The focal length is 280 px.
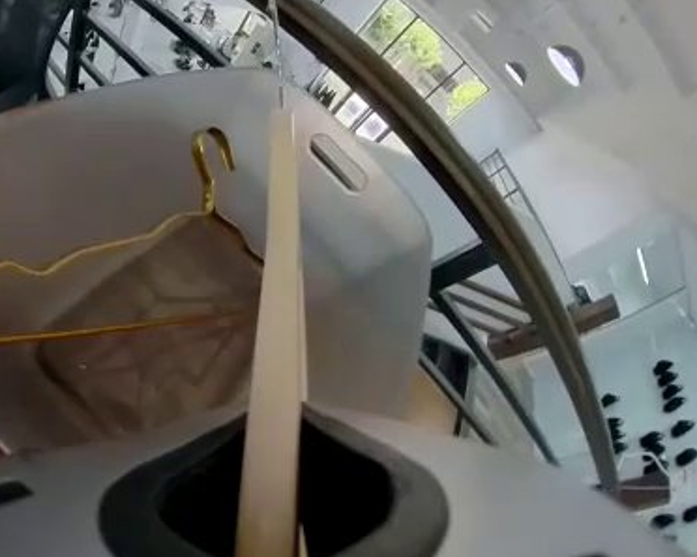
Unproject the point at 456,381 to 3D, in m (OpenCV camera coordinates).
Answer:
(0.932, 0.866, 2.379)

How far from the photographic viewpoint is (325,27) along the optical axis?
412 millimetres

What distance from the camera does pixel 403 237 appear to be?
1.008 feet

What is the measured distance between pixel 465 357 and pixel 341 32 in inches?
103.26

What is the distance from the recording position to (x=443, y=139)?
480 millimetres

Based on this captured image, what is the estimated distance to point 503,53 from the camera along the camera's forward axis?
183.44 inches

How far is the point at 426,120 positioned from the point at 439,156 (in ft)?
0.221

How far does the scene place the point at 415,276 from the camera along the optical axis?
269mm

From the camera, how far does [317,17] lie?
40.4 centimetres

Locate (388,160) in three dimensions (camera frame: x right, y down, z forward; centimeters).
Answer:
(30.7, -82.6, 194.3)

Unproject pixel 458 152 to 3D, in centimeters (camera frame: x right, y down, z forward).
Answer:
(20.5, -22.1, 48.8)

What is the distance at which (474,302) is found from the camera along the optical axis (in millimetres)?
2382

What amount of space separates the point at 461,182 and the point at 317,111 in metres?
0.326

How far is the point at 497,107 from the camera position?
229.42 inches

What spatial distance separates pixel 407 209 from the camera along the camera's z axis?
1.044 feet

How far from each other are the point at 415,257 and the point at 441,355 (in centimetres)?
241.2
